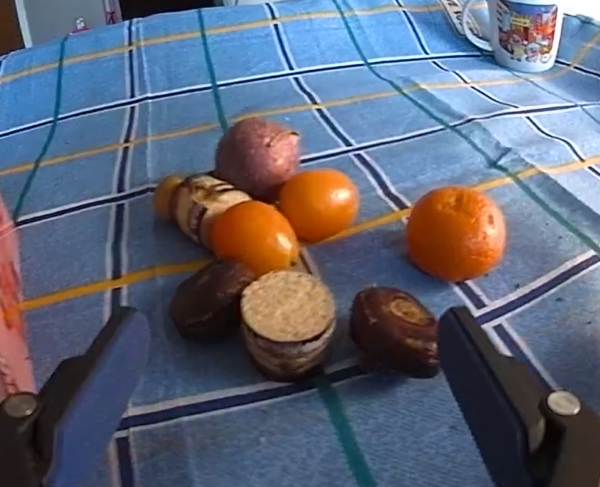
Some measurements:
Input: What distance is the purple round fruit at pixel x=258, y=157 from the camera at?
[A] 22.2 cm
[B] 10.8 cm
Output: [A] 22.2 cm
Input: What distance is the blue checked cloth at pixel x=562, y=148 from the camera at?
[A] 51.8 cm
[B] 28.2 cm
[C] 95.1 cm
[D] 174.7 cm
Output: [B] 28.2 cm
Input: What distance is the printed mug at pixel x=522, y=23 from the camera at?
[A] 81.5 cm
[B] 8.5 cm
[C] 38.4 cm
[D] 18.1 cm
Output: [C] 38.4 cm
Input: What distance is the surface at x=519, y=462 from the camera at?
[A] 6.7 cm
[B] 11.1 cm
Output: [A] 6.7 cm
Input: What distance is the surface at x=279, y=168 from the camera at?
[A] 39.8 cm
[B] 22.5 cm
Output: [B] 22.5 cm
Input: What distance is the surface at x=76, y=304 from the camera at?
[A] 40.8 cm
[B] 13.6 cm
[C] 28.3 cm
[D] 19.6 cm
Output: [D] 19.6 cm
